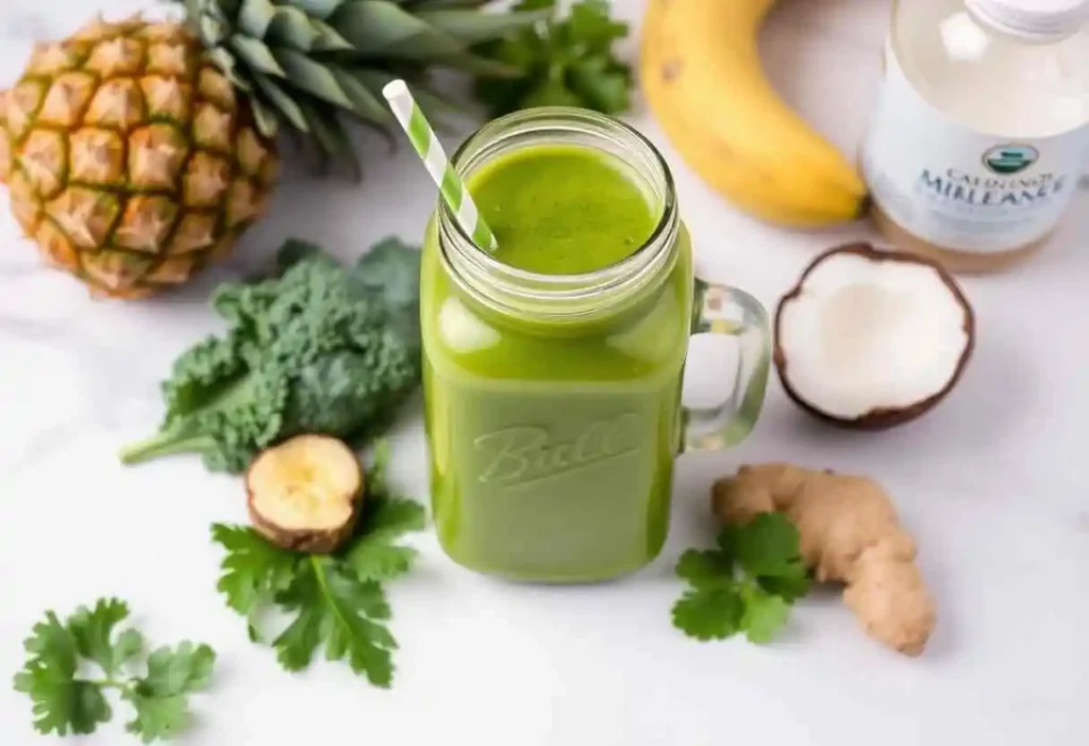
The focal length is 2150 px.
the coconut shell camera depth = 79.8cm
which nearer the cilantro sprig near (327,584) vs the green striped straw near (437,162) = The green striped straw
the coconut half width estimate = 7.7cm
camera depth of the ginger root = 77.6cm
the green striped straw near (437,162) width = 0.7cm
